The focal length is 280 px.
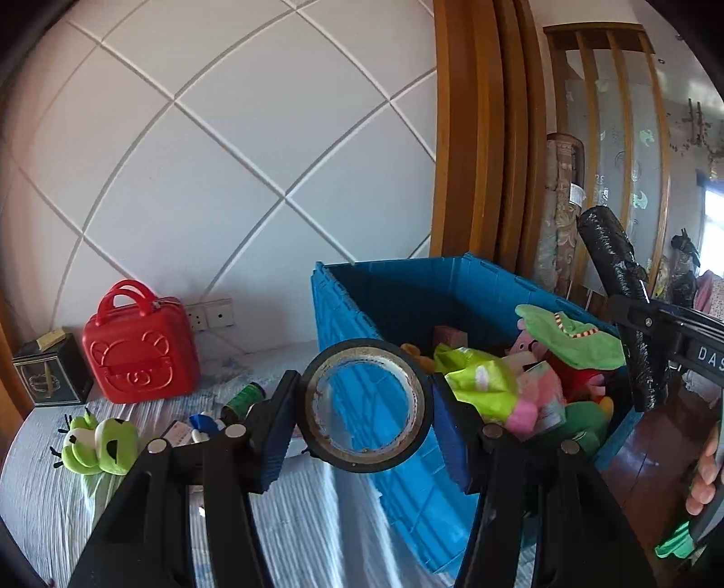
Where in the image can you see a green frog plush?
(102,444)

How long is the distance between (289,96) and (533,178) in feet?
2.68

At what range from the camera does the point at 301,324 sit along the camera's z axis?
77.7cm

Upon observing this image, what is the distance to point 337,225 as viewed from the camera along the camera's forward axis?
28.06 inches

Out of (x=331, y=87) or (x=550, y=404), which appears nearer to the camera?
(x=550, y=404)

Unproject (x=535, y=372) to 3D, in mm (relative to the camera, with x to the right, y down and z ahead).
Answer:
(194, 75, 260)

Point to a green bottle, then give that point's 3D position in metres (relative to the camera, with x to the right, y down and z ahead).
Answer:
[245,395], at (-0.239, 0.187, 0.515)

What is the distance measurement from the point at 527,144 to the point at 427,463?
97.5 centimetres

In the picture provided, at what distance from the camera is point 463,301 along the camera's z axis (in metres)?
0.67

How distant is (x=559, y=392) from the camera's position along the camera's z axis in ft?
0.72

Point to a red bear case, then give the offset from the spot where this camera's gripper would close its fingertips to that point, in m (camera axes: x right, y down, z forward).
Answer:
[140,349], offset (-0.462, 0.058, 0.308)

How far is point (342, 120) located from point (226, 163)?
310 mm

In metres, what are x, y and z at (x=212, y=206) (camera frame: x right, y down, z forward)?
(-0.351, -0.233, 0.558)

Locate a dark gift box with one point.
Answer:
(50,373)

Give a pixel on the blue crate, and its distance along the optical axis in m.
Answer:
(407, 488), 0.229 m

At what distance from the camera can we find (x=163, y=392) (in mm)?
496

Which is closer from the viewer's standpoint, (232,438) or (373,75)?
(232,438)

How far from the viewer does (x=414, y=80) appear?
613mm

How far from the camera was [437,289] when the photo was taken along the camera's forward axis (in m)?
0.67

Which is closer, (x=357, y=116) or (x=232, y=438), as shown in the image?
(x=232, y=438)

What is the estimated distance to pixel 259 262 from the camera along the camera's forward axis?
26.11 inches

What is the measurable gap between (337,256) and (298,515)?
0.62 m

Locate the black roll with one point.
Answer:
[619, 289]
